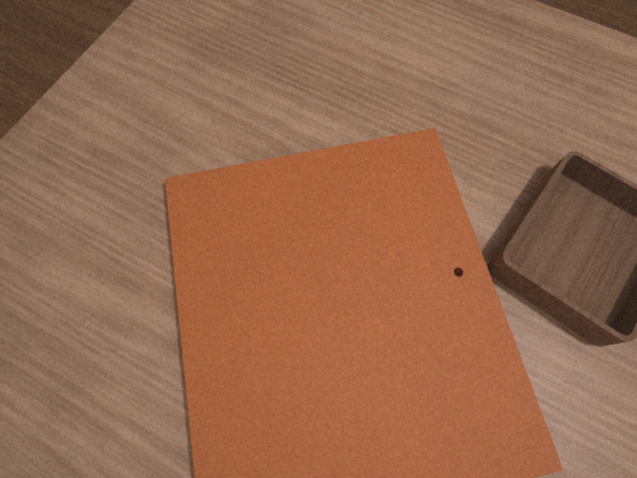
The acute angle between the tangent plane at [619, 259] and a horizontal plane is 0°.
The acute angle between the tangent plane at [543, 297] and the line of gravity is 0°.
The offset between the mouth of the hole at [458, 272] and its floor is 9mm.
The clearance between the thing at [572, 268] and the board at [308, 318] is 4mm.
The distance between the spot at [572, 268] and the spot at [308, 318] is 167mm.
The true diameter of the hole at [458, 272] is 6mm.
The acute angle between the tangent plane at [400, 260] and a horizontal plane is 0°.
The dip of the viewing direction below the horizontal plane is 69°.
